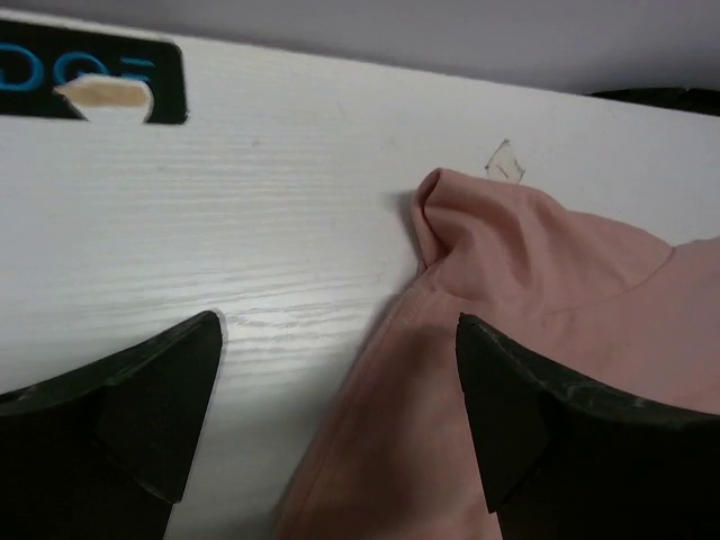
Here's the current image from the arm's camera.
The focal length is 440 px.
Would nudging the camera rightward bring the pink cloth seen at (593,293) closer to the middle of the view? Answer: yes
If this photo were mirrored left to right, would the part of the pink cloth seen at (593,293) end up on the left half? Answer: yes
